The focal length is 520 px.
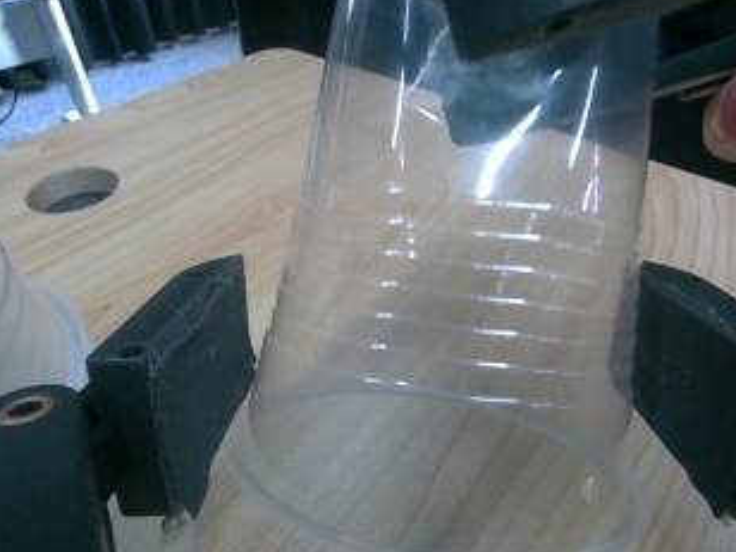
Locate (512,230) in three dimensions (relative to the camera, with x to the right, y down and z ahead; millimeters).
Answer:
(25, -8, 90)

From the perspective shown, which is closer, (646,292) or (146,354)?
(146,354)

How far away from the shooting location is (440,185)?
0.093m

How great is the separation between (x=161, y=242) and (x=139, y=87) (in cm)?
184.8

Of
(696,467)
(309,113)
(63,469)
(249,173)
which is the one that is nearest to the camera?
(63,469)

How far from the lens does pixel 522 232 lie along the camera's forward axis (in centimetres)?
9.0

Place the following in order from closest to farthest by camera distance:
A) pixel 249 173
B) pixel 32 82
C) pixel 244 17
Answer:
pixel 249 173, pixel 244 17, pixel 32 82

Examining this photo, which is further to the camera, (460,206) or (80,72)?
(80,72)

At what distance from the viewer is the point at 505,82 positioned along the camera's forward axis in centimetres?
8.8

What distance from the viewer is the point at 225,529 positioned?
16.3 cm

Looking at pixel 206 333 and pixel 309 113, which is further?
pixel 309 113

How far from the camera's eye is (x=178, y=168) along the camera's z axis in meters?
0.324

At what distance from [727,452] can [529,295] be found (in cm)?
3.6

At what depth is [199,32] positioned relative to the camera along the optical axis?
221.5cm

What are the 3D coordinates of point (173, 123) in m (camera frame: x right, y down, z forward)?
(-0.138, -0.109, 0.370)

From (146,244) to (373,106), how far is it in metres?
0.209

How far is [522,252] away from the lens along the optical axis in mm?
90

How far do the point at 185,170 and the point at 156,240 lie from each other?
0.069 m

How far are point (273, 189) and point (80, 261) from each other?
10.8 centimetres

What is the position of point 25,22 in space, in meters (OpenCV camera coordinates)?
(-0.891, -0.659, 1.358)

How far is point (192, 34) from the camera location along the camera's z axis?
7.220 ft

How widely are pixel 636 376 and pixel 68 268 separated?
25.5cm

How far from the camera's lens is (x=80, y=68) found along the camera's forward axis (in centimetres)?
145.1
